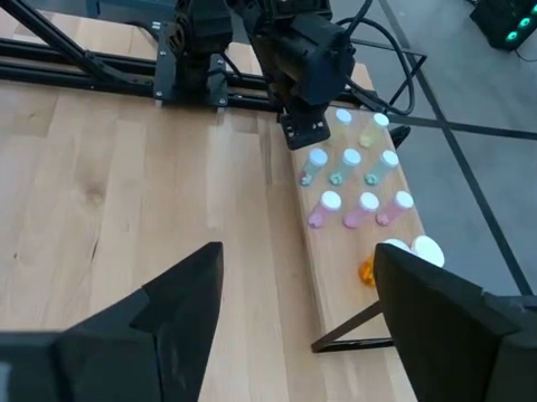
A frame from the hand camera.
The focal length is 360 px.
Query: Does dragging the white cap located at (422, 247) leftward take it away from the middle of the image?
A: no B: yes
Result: A
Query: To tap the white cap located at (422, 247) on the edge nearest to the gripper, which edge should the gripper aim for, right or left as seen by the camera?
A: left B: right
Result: A
